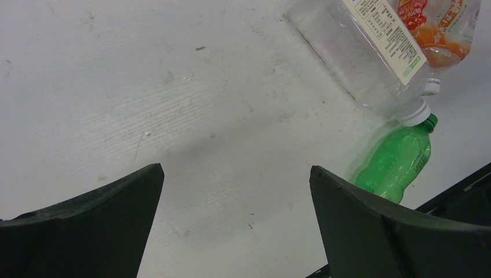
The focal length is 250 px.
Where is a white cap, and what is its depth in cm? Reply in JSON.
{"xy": [414, 115], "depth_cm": 33.4}
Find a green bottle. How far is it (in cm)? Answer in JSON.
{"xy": [399, 159], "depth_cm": 34.2}
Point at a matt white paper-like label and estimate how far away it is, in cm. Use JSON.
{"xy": [381, 23], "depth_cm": 28.4}
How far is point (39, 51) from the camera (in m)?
0.267
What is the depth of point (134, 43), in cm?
29.2
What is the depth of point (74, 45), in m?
0.275
